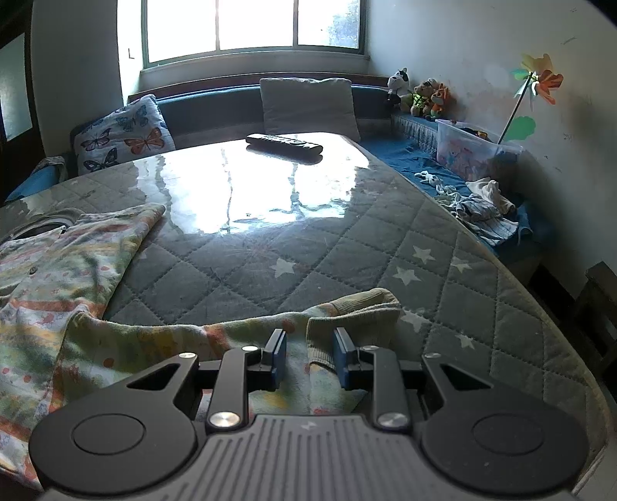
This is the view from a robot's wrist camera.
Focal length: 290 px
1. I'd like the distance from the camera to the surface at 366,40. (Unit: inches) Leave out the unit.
82.5
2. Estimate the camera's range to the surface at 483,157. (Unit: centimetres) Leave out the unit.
106.5
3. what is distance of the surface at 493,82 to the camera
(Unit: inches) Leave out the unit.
41.7
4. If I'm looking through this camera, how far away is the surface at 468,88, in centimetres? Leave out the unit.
125.3
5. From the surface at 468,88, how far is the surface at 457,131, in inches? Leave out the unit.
18.0
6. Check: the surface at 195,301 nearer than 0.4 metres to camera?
yes
